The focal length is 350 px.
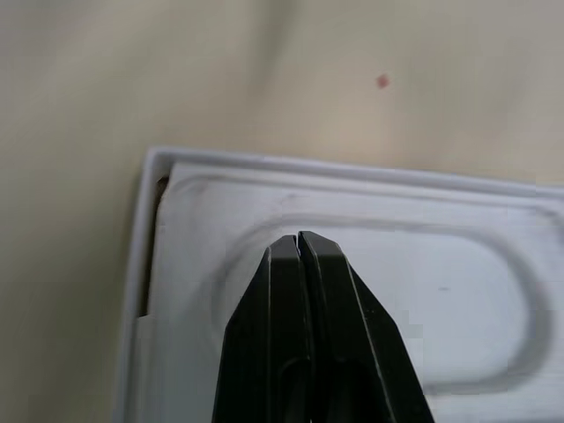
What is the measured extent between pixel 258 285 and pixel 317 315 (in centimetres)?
1.3

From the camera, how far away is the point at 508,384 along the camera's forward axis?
10.4cm

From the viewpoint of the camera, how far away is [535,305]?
118 mm

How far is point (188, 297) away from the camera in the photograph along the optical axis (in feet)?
0.318

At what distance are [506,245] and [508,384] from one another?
0.046m

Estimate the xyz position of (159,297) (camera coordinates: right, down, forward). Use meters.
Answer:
(-0.032, 0.024, 0.095)

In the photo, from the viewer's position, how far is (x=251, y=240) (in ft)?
0.348

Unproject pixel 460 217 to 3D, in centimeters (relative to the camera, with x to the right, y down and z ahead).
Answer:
(6.6, 0.2, 12.4)

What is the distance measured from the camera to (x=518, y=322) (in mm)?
115

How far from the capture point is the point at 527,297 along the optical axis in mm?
119

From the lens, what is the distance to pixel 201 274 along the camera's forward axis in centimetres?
10.0

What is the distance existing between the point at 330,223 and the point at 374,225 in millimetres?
15

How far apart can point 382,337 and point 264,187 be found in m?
0.066

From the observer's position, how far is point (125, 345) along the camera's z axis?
0.302ft

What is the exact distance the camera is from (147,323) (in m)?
0.092

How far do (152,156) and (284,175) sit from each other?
0.045 m

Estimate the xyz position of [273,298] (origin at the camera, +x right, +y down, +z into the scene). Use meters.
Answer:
(-0.001, 0.016, 0.065)

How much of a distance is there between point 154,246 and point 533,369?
12.2 centimetres
